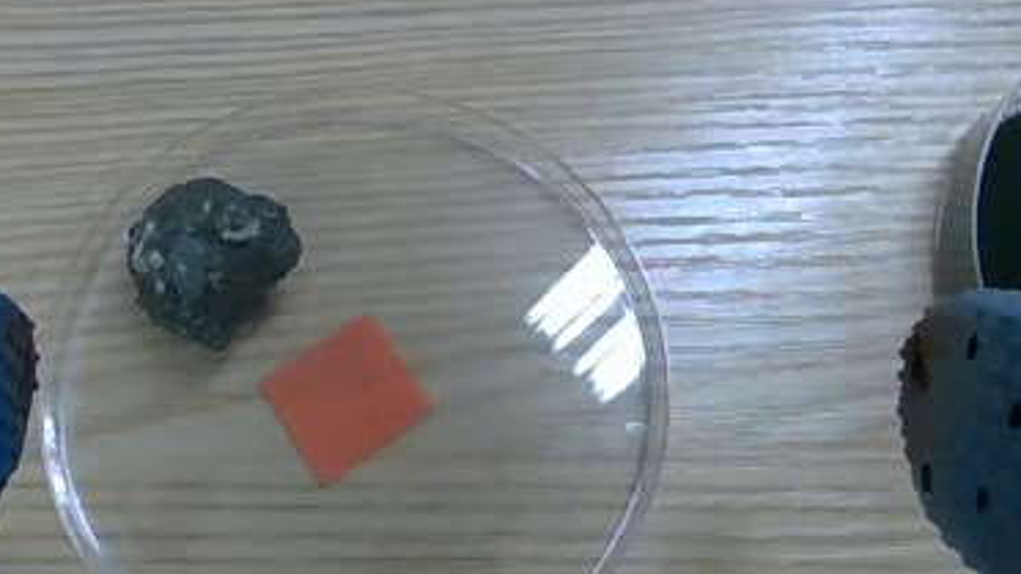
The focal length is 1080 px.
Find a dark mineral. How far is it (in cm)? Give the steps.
Position in the image: (212, 245)
Edges: (155, 323), (251, 195)
Apparent size = sqrt((251 - 155)^2 + (323 - 195)^2) = 160 px
Real size ≈ 2.4 cm
Distance from the camera = focal length * real size / apparent size = 1080 * 2.4 / 160 = 16.2 cm
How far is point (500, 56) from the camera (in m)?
0.183
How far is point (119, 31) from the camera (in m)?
0.187
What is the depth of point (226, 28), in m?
0.186
